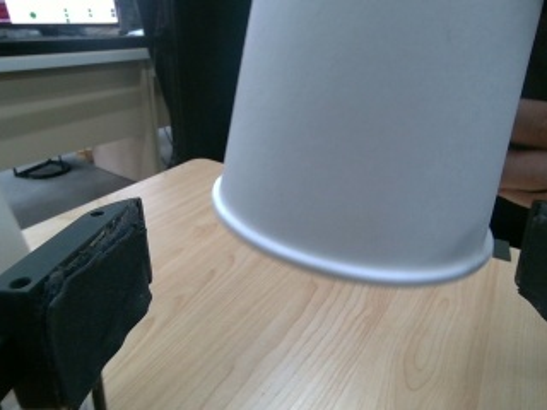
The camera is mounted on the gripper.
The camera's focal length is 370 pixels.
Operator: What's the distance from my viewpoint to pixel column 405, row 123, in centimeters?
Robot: 9.0 cm
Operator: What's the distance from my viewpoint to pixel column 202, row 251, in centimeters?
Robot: 44.1 cm
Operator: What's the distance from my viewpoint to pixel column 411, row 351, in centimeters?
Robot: 31.7 cm
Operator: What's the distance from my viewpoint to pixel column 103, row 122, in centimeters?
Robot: 171.8 cm
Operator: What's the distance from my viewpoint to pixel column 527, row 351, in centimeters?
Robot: 31.7 cm
